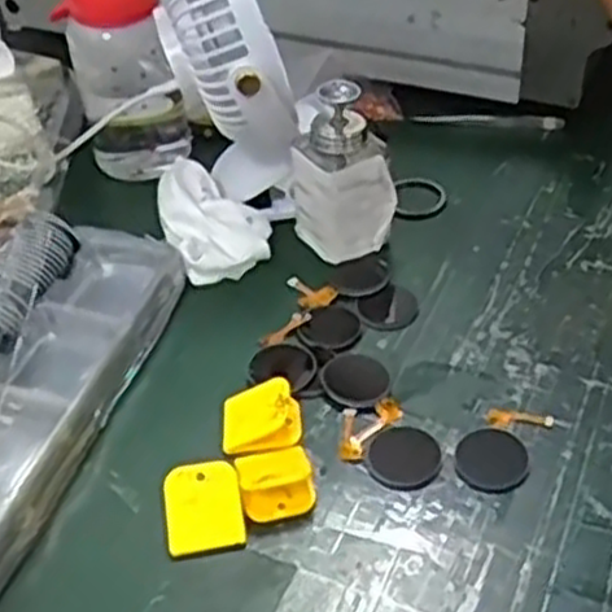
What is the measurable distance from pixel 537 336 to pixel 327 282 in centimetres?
14.4

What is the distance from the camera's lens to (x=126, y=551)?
480 mm

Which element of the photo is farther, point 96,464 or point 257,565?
point 96,464

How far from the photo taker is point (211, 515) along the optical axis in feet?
1.585

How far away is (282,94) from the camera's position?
1.944 ft

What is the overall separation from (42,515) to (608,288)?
1.234 feet

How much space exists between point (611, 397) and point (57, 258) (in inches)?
13.88

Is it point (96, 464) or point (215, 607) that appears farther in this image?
point (96, 464)

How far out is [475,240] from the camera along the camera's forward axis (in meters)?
0.655

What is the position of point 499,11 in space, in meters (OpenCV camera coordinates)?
(0.147, -0.225, 0.697)

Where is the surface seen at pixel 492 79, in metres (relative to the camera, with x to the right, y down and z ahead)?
(0.149, -0.182, 0.737)

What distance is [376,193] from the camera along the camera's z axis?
2.028ft

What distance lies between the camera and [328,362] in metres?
0.564

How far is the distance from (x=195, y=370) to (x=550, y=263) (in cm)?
24.9

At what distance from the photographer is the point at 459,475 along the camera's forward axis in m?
0.504

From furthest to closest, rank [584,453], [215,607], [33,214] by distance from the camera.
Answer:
[33,214] > [584,453] > [215,607]

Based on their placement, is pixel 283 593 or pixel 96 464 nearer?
pixel 283 593

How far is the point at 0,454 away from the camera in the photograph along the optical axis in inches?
20.38

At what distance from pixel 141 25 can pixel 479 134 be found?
0.936 ft

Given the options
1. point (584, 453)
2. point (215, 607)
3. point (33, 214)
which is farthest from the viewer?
point (33, 214)

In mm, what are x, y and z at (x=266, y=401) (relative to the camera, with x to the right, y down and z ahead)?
(-22, 53, 528)

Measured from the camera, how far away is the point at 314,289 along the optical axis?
625mm

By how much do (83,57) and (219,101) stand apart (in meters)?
0.148
